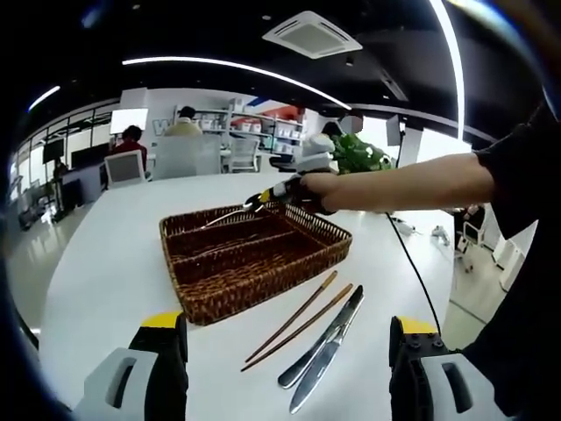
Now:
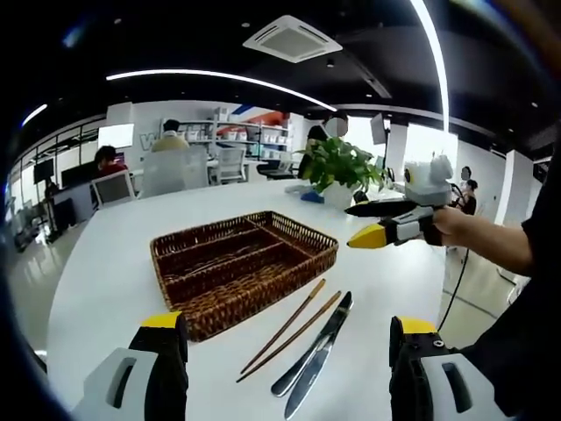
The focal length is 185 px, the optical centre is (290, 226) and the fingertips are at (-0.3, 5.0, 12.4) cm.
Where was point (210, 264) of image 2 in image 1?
[221, 247]
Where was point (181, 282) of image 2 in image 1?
[190, 263]
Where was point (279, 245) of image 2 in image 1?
[292, 233]
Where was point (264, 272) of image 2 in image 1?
[275, 259]
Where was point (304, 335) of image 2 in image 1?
[314, 326]
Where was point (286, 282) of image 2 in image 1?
[298, 270]
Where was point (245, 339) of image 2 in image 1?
[254, 325]
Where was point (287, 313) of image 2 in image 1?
[298, 302]
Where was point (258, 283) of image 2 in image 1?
[270, 269]
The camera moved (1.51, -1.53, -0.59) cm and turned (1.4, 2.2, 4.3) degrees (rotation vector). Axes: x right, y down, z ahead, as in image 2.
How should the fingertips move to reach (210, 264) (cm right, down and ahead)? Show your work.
Match in image 1: (221, 247)
Lens distortion: small
With the camera's turn undone = (221, 247) rotated by (-1.4, -2.2, -4.3) degrees = (215, 257)
Disparity in y = 257 − 264 = -7 px, too small to triangulate
Estimated depth ≈ 33.7 cm
Right of the camera ≈ -15.8 cm
Down from the camera ≈ 7.4 cm
Offset = (right, down, depth) − fingertips = (-15.8, 7.4, 33.7) − (-0.3, 5.0, 12.4) = (-15.5, 2.4, 21.3) cm
Would closing now pinch that exact spot? no
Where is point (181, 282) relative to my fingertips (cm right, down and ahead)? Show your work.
Match in image 1: (190, 263)
Lens distortion: too large to triangulate
Estimated depth ≈ 23.6 cm
Right of the camera ≈ -16.4 cm
Down from the camera ≈ 8.4 cm
Offset = (right, down, depth) − fingertips = (-16.4, 8.4, 23.6) − (-0.3, 5.0, 12.4) = (-16.1, 3.4, 11.2) cm
Would closing now pinch that exact spot? no
